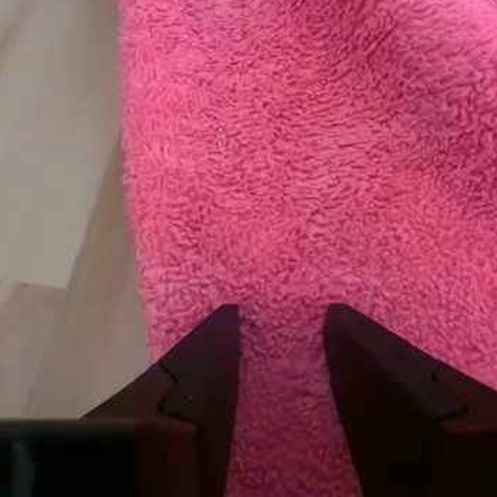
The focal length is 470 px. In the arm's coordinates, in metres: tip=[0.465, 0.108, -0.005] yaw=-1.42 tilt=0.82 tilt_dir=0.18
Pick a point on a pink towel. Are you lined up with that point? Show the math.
Pink towel: pixel (413, 159)
Where the gripper would land if lowered vertically: (289, 325)
Offset right in the image: about 0.036 m
Offset up in the image: about 0.047 m
Image right, in the arm's axes = (cos(yaw), sin(yaw)) = (cos(-1.42), sin(-1.42)) = (0.150, -0.989)
Image up, in the arm's axes = (-sin(yaw), cos(yaw)) = (0.989, 0.150)
Move = offset right * image right + offset up * image up = 0.036 * (0.150, -0.989) + 0.047 * (0.989, 0.150) = (0.052, -0.029) m
New position = tip + move = (0.465, 0.108) + (0.052, -0.029) = (0.517, 0.079) m
Distance to move = sqrt(0.052^2 + (-0.029)^2) = 0.060 m
Lined up (within 0.02 m)? 0.060 >= 0.02, so no
